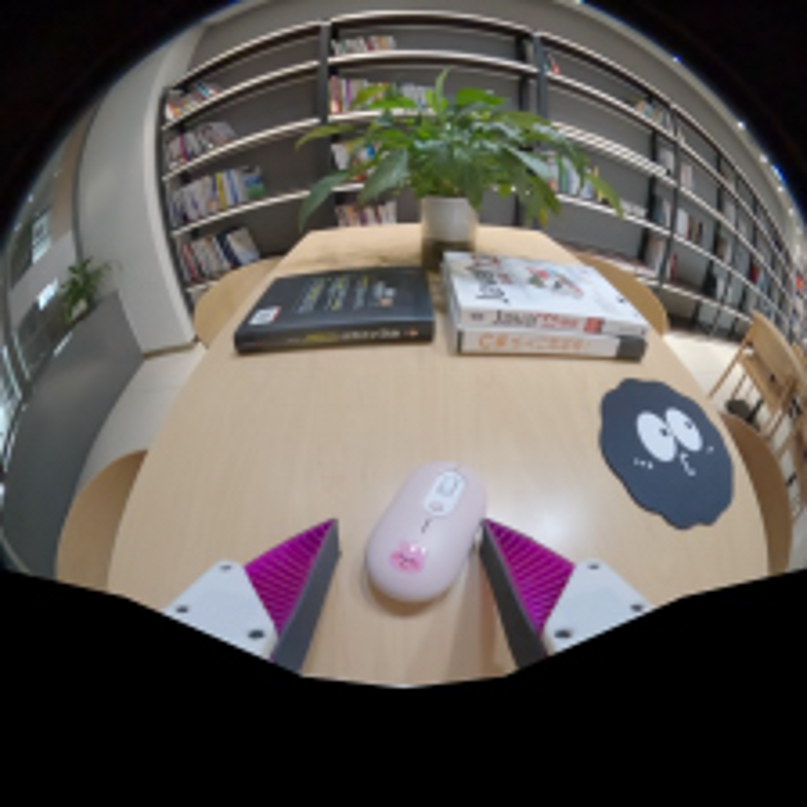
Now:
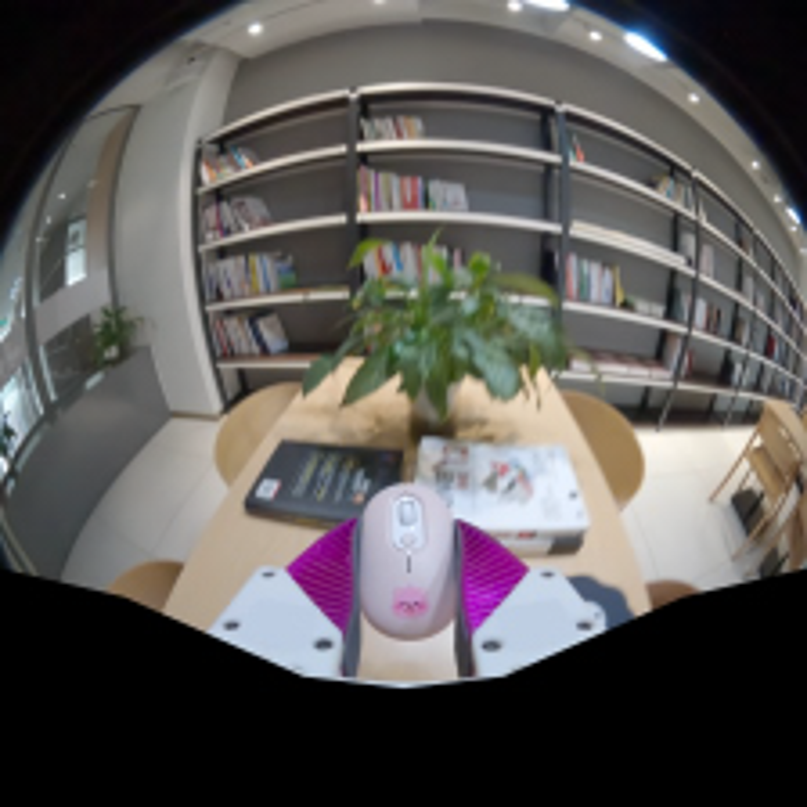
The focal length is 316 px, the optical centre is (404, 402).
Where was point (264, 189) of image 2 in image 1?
[229, 113]
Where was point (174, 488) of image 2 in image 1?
[155, 425]
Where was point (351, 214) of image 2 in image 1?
[322, 116]
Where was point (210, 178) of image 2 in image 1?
[174, 114]
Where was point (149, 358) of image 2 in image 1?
[117, 303]
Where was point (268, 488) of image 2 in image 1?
[265, 315]
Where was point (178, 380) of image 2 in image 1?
[148, 316]
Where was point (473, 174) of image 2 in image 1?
[447, 80]
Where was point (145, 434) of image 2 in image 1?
[121, 382]
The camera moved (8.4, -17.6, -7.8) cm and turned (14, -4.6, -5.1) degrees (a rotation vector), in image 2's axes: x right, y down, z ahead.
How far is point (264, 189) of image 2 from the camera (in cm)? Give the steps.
In image 1: (229, 113)
Lens distortion: too large to triangulate
Estimated depth: about 158.4 cm
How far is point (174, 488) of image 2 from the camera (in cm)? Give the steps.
In image 1: (155, 425)
Lens distortion: too large to triangulate
Estimated depth: about 151.0 cm
